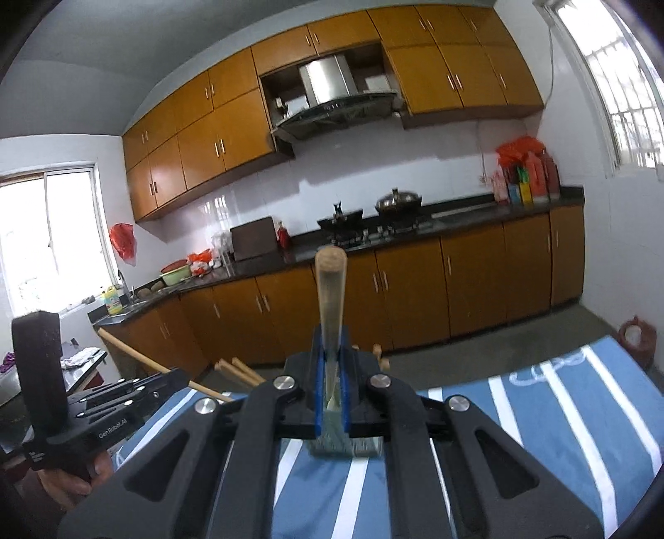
In the actual world, point x=367, y=210 is how far from point x=505, y=226 in m? Roughly is fine. Answer: 1.0
Please identify which of point x=294, y=335 and point x=194, y=217 is nearest the camera. Answer: point x=294, y=335
Point x=376, y=231 — depth in m? Roughly is fine. Answer: 1.6
How much farther away does point x=178, y=184 sit than point x=519, y=394 in m? Roughly is fine. Answer: 1.4
Point x=367, y=210 is how far from the camera in m? Roughly is fine. Answer: 1.9
How far away does point x=505, y=226 sit from the point where this was shot in m? Roughly is fine. Answer: 1.2
